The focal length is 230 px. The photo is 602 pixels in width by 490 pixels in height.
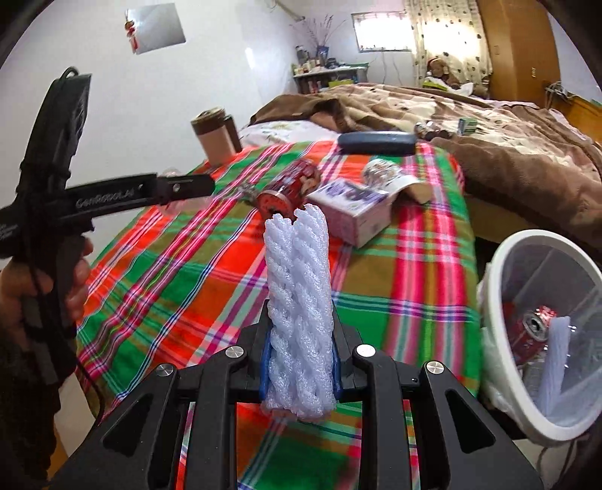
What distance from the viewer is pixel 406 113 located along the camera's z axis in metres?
0.70

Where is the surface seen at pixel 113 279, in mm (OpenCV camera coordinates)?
(-280, 44, 274)

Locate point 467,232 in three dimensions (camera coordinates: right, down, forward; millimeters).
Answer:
(184, -19, 198)

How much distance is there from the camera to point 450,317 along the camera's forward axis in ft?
0.46

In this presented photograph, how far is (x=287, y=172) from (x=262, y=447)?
265 mm

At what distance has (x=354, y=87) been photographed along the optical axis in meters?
1.24

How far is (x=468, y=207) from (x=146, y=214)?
0.78 meters

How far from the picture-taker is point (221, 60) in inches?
47.13

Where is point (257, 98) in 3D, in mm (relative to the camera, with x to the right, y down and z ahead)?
(-314, -1278, 1647)

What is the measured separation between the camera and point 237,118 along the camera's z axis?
1.52 meters

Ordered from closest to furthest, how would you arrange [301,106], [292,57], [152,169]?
[301,106] < [152,169] < [292,57]

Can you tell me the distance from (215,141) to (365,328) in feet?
1.60

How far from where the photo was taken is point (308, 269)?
0.10 m

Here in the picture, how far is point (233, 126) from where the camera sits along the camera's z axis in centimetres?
43.8

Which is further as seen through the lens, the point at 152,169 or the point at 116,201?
the point at 152,169

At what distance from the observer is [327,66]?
1.90m

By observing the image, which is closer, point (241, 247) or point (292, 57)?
point (241, 247)

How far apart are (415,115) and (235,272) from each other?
0.85 metres

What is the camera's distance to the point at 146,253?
29.9cm

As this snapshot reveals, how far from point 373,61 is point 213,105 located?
1.86 meters

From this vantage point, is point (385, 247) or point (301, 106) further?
point (301, 106)

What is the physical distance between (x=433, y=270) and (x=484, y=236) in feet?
1.75

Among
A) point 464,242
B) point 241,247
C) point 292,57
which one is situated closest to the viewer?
point 464,242
